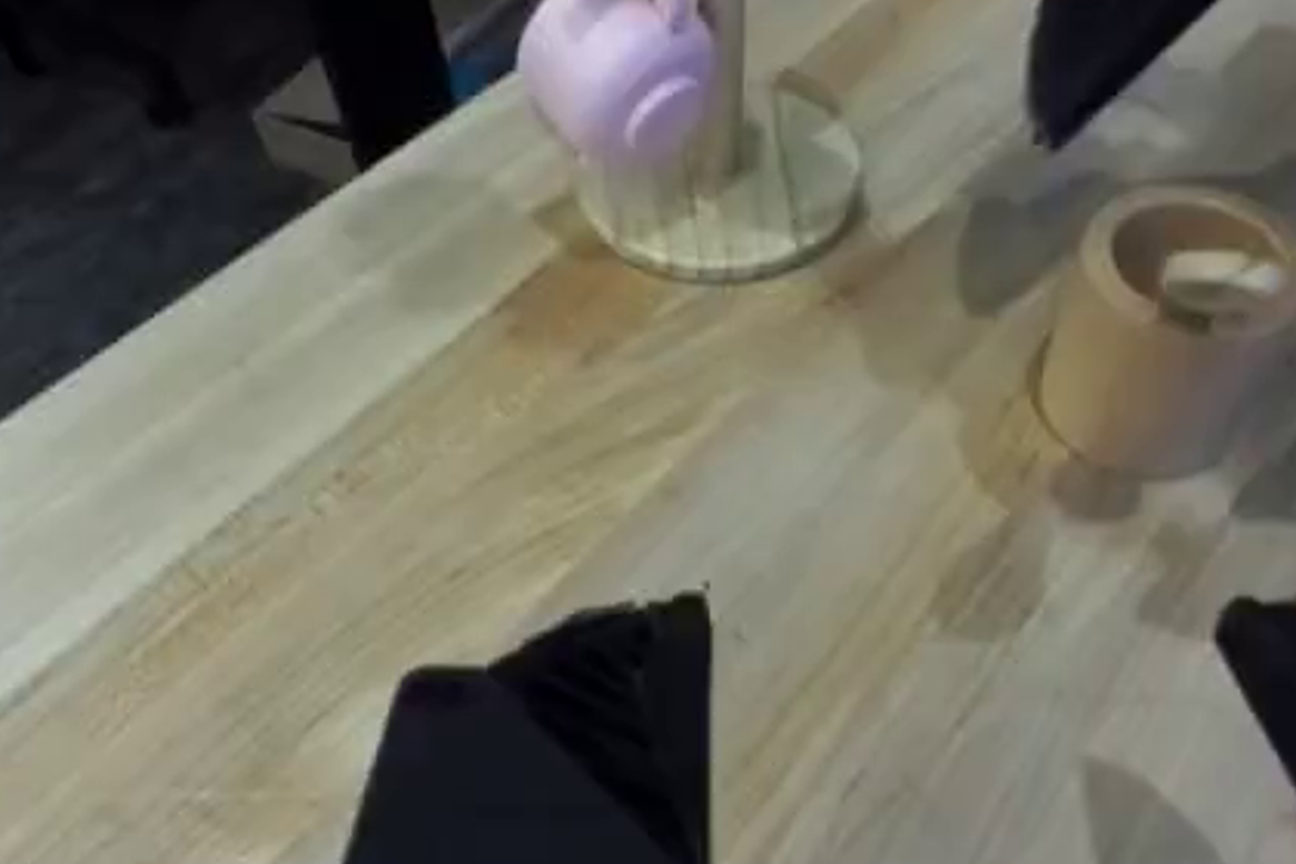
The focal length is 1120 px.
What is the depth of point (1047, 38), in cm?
29.7
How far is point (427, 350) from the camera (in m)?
0.361
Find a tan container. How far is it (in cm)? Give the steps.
Location: (1211, 322)
Edge pixels: (1092, 462), (1234, 195)
Size in pixels = sqrt((1234 - 1092)^2 + (462 - 195)^2) = 302 px
Actual size: about 8.0 cm
Distance = focal length * actual size / size in pixels = 1120 * 8.0 / 302 = 29.7 cm
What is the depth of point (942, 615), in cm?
30.1
